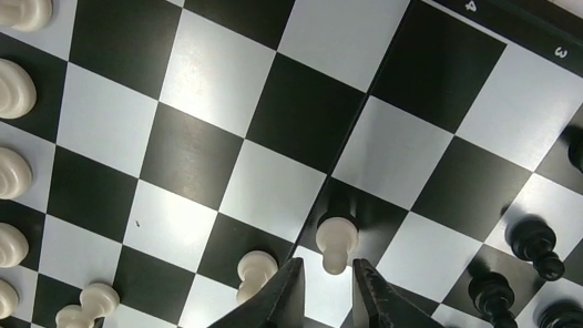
Question: what's the forward distance to the white pawn at (x=1, y=88) from the fingertips along the gripper's axis
Answer: 4.0 cm

Question: Where does the white pawn at (x=1, y=88) sit laterally compared with the fingertips?
Answer: Left 10.5 cm

